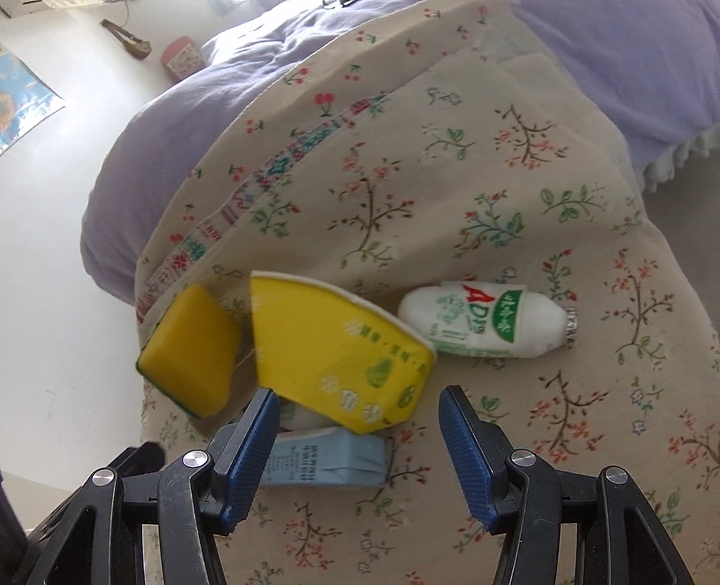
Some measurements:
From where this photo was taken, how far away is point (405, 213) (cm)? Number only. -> 19.3
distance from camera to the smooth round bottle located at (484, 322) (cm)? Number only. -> 17.9
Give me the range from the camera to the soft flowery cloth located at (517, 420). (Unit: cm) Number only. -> 16.6
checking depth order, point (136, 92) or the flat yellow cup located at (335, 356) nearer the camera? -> flat yellow cup located at (335, 356)
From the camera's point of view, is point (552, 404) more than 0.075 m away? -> yes
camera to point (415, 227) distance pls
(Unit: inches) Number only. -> 7.4
